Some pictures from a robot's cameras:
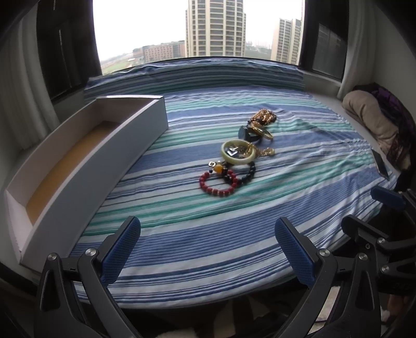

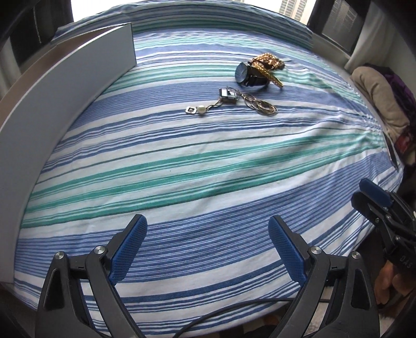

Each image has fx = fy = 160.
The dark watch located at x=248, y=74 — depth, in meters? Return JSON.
{"answer_m": 0.214}
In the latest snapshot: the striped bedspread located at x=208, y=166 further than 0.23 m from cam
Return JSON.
{"answer": false}
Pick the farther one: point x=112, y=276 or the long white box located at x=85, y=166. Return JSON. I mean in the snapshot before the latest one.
{"answer": "long white box located at x=85, y=166"}
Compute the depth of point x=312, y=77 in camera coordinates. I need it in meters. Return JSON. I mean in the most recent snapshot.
{"answer_m": 0.306}
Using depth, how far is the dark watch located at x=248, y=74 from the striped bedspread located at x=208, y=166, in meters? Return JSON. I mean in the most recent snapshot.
{"answer_m": 0.169}
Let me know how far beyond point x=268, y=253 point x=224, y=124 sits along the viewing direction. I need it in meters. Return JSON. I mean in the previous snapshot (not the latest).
{"answer_m": 0.237}
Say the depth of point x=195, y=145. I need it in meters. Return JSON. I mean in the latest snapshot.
{"answer_m": 0.175}
